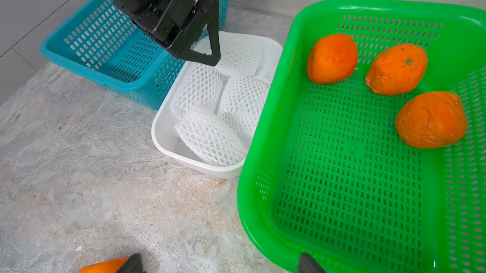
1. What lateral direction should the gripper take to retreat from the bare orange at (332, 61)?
Left.
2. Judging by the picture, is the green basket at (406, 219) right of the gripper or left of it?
Right.
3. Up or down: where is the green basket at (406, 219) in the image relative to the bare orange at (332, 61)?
Down.
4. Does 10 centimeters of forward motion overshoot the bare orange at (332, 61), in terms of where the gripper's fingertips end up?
No.
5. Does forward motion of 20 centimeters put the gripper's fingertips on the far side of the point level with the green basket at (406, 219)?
Yes.
